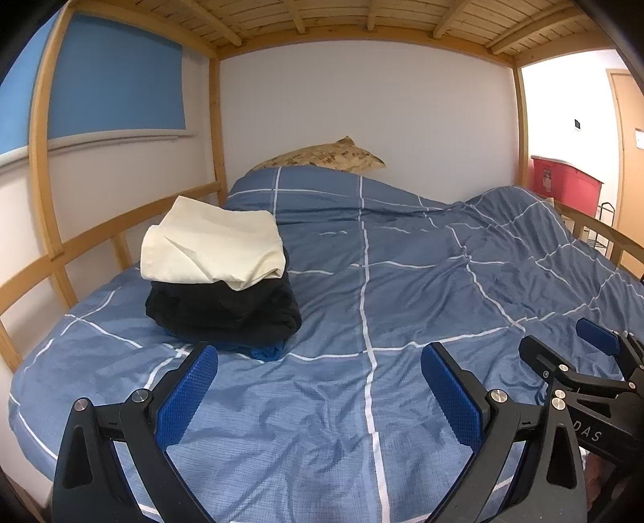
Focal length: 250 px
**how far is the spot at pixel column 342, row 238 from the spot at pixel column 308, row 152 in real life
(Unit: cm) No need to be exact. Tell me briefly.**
Close to 52 cm.

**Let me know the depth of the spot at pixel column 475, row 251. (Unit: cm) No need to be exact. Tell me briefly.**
67 cm.

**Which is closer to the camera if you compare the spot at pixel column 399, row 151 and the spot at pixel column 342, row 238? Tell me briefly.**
That's the spot at pixel column 342, row 238.

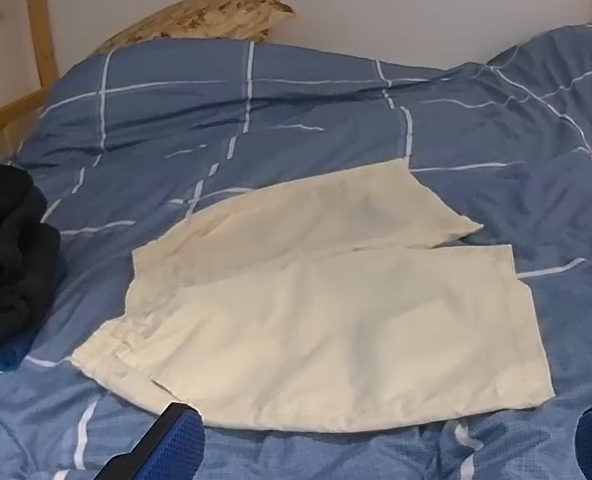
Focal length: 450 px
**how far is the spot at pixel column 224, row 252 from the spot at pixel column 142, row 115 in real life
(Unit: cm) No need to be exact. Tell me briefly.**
Close to 56 cm.

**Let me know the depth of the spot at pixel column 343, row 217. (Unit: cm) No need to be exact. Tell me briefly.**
56 cm.

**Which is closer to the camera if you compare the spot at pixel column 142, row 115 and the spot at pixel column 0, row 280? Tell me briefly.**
That's the spot at pixel column 0, row 280.

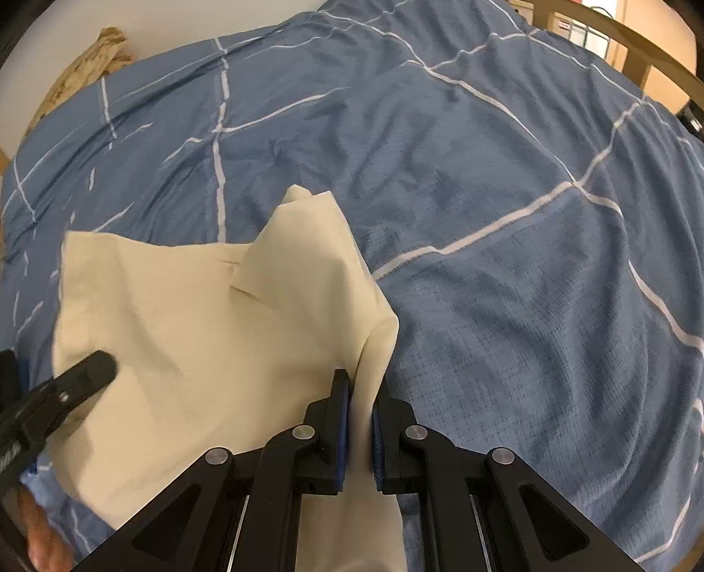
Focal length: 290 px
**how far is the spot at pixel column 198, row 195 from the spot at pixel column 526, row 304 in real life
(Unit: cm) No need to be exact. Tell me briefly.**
Close to 33 cm.

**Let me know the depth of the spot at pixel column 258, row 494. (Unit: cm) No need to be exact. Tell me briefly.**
5 cm.

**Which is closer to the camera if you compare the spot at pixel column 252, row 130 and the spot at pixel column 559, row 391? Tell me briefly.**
That's the spot at pixel column 559, row 391.

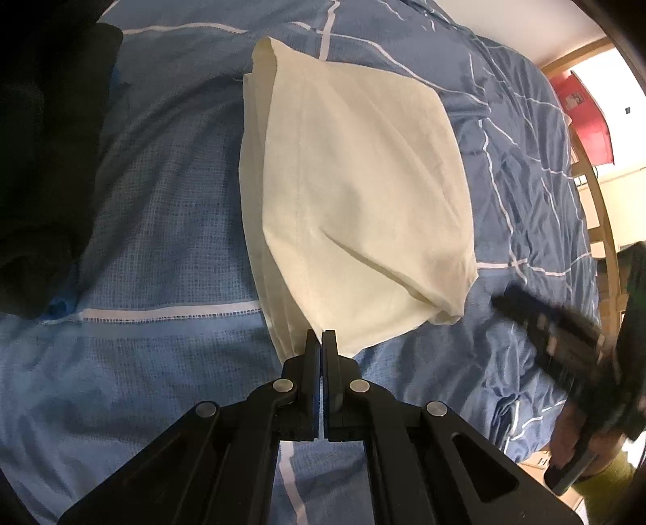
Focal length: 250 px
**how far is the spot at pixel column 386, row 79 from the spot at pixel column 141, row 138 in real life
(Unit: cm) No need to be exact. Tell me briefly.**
Close to 19 cm.

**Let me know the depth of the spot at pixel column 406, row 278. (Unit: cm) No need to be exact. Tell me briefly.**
15 cm.

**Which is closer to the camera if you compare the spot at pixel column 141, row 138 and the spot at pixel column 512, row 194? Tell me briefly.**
That's the spot at pixel column 141, row 138.

